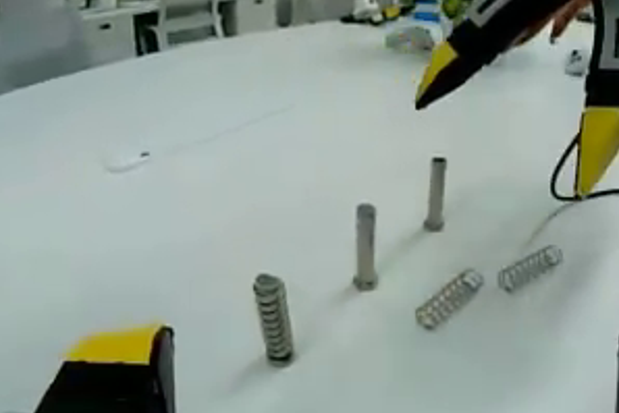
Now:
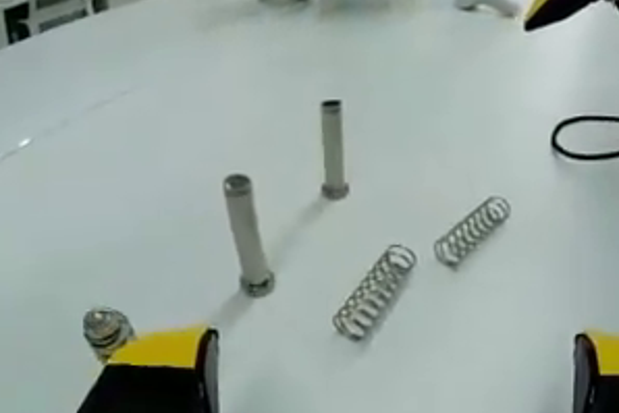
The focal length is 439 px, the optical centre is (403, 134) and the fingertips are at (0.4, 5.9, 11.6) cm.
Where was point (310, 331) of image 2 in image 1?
[397, 324]
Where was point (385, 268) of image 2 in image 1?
[459, 285]
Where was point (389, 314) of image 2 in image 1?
[457, 321]
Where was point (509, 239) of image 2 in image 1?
[559, 278]
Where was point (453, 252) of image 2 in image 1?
[512, 281]
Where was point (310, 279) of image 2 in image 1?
[403, 285]
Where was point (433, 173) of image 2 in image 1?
[512, 219]
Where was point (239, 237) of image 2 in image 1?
[360, 249]
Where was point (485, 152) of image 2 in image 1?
[555, 207]
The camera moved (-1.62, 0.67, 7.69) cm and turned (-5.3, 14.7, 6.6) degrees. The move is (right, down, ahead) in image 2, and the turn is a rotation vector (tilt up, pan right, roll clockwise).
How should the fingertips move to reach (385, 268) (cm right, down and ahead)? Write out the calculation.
Match in image 1: (459, 285)
Lens distortion: too large to triangulate
Estimated depth ≈ 19.6 cm
Right of the camera ≈ -0.9 cm
Down from the camera ≈ 6.2 cm
Offset = (right, down, depth) - fingertips = (-0.9, 6.2, 19.6) - (0.4, 5.9, 11.6) = (-1.3, 0.3, 8.0) cm
If I closed now, would that point be between the fingertips? no
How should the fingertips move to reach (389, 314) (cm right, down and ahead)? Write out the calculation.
Match in image 1: (457, 321)
Lens distortion: large, but it mostly cancels out here
Corrected for the turn = (457, 321) rotated by (5.3, -14.7, -6.6) degrees = (362, 273)
Disparity in y = 273 - 314 = -41 px
Pixels from centre = 273 - 134 = 139 px
Depth = (focal length · move down - pixels from centre · move ahead) / disparity = (439 · 0.67 - 139 · 7.69) / (-41) = (294.13 - 1068.91) / (-41) = -774.78 / (-41) = 18.9 cm
Right of the camera ≈ -0.7 cm
Down from the camera ≈ 8.2 cm
Offset = (right, down, depth) - fingertips = (-0.7, 8.2, 18.9) - (0.4, 5.9, 11.6) = (-1.1, 2.3, 7.3) cm
If I closed now, would that point be between the fingertips? no
